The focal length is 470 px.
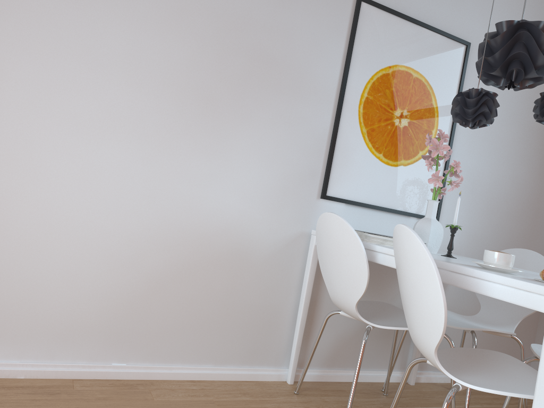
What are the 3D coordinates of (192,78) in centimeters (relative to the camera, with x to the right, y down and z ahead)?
(-29, -53, 208)

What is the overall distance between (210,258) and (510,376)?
1260 millimetres

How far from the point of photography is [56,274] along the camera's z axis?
1.91 m

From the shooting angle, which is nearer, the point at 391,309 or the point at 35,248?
the point at 35,248

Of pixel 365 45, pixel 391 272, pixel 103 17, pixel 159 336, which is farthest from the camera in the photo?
pixel 391 272

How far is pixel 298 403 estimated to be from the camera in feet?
6.93

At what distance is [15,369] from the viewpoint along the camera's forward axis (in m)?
1.85

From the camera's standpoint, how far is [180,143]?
2.08 metres

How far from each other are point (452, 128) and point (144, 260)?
1.87m

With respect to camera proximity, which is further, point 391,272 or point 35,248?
point 391,272

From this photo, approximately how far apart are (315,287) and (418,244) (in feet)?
3.63

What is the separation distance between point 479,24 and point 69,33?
2.26 m

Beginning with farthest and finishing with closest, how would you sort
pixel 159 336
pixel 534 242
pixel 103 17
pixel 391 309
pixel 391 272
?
pixel 534 242 → pixel 391 272 → pixel 391 309 → pixel 159 336 → pixel 103 17

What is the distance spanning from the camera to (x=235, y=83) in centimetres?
217

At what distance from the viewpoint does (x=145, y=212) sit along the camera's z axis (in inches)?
80.3

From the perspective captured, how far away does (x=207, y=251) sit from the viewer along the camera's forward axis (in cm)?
217

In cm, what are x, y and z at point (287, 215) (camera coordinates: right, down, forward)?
(14, 8, 232)

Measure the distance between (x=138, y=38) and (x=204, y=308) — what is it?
1228mm

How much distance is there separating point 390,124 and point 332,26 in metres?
0.60

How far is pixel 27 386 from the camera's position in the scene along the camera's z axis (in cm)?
181

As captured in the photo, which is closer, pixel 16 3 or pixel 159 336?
pixel 16 3

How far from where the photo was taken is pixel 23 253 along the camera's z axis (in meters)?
1.86

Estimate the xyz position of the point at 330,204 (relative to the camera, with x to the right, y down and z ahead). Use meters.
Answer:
(0.37, 0.03, 2.42)
